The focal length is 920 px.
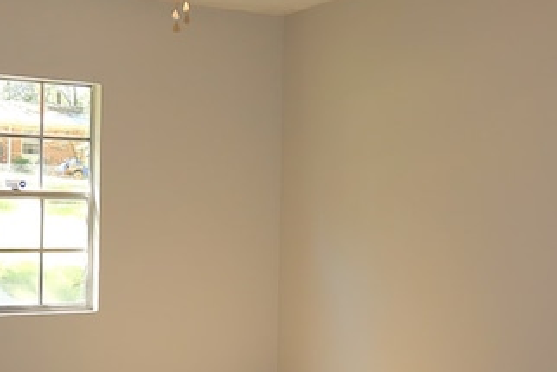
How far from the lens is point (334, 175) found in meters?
5.06

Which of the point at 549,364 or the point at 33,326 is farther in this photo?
the point at 33,326

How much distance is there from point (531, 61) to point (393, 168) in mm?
976

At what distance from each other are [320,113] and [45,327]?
190 centimetres

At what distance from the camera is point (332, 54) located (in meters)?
5.10

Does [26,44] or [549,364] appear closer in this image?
[549,364]

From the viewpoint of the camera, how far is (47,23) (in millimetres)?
4801

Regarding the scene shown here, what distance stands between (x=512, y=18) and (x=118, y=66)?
211 centimetres

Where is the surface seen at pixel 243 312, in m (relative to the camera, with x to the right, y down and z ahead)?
(-0.21, 0.74, 5.38)

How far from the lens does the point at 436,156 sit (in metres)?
4.36

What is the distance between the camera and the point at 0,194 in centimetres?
474

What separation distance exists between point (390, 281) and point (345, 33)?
1356mm

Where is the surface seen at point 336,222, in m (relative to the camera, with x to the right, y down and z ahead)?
(0.31, 0.20, 5.03)

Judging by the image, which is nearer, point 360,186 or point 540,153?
point 540,153

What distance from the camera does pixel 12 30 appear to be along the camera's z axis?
4708mm

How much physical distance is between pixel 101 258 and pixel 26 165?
24.7 inches

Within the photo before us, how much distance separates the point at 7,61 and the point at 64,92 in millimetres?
373

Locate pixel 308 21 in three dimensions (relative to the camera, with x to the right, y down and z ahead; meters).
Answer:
(0.17, -0.93, 5.31)

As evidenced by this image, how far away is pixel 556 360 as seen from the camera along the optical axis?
3712mm

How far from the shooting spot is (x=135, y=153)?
5053 millimetres

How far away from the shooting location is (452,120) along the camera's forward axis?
14.1 feet
